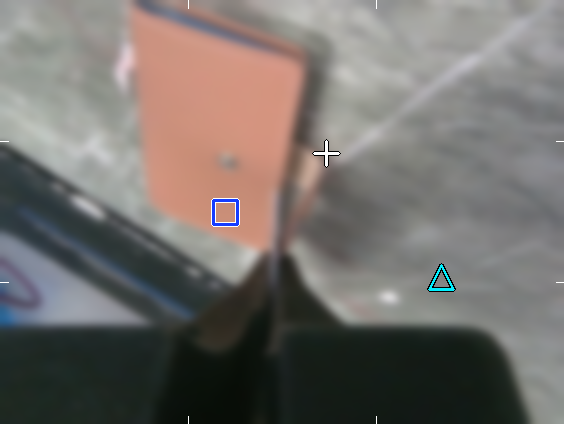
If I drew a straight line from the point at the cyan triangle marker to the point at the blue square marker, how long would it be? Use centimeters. 10.9 cm
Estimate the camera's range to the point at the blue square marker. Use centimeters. 19.1 cm
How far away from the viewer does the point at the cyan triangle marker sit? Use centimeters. 18.1 cm
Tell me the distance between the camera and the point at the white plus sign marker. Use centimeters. 16.6 cm
